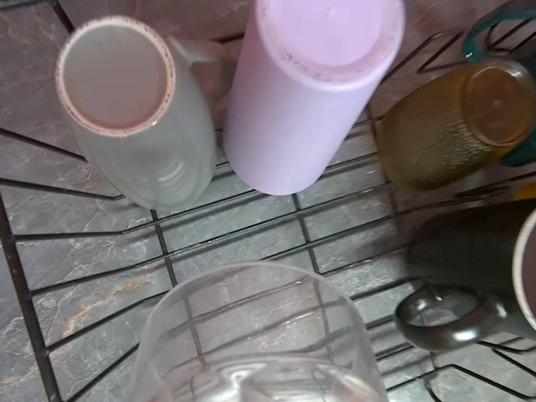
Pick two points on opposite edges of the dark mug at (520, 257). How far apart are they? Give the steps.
Physical size ≈ 7.2 cm
Edge pixels: (520, 200), (521, 336)
Apparent size = √((521 − 520)² + (336 − 200)²) = 136 px
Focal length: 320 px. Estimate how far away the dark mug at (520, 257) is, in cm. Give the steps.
Depth = focal length × physical size / apparent size = 320 × 7.2 / 136 = 16.9 cm
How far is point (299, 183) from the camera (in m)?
0.234
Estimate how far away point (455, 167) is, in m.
0.212
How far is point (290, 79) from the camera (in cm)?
12.7
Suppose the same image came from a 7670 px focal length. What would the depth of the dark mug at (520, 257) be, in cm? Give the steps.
Depth = focal length × physical size / apparent size = 7670 × 7.2 / 136 = 406.1 cm
